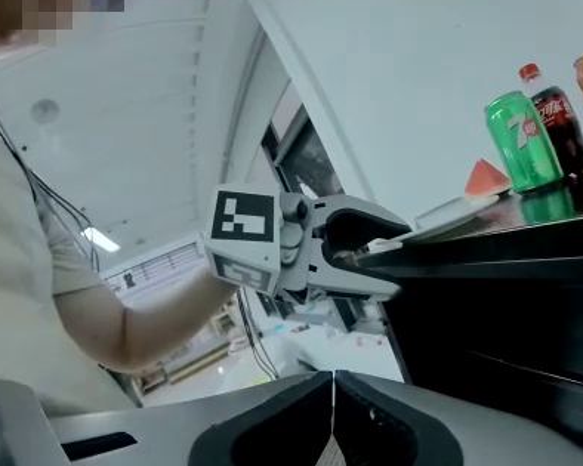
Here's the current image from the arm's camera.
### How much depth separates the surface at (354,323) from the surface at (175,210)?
2.09 m.

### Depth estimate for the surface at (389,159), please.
0.61 m.

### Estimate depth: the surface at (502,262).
0.10 m.

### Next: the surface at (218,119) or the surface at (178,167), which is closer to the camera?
The surface at (218,119).

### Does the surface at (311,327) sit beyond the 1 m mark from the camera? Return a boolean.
True

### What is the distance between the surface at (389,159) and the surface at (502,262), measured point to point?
0.58 m.

